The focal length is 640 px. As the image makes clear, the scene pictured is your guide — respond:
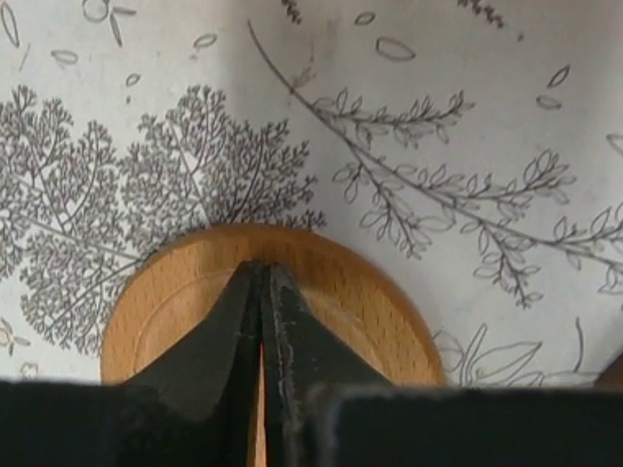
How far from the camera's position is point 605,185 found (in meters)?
0.137

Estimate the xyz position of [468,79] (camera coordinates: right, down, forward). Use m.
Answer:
(0.033, -0.033, 0.137)

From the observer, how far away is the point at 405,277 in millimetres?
152

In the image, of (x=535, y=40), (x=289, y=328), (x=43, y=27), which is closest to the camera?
(x=289, y=328)

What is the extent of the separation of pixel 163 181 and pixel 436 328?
7.5 centimetres

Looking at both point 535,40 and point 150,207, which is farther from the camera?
point 150,207

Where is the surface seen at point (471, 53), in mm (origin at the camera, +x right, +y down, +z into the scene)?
(33, -38, 135)

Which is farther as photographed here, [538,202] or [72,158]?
[72,158]

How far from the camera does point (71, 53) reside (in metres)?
0.154

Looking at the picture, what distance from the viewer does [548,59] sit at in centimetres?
13.3

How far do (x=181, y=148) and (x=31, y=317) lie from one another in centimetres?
7.0

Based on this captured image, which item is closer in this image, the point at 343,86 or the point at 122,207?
the point at 343,86

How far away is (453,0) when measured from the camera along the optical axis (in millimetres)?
133

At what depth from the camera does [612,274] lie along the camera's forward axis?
5.61 inches

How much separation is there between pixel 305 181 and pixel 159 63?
45mm

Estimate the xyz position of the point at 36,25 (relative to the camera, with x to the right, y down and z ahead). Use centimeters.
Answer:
(-6.9, -5.2, 15.4)

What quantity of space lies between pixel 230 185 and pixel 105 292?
4.8cm

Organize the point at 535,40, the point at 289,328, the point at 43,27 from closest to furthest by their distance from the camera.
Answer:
the point at 289,328 < the point at 535,40 < the point at 43,27

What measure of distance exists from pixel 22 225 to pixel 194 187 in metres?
0.053

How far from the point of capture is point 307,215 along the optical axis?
0.153 meters

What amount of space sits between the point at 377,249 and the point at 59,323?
0.093 metres

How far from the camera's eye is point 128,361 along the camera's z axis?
0.536ft

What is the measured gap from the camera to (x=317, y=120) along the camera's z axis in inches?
5.75
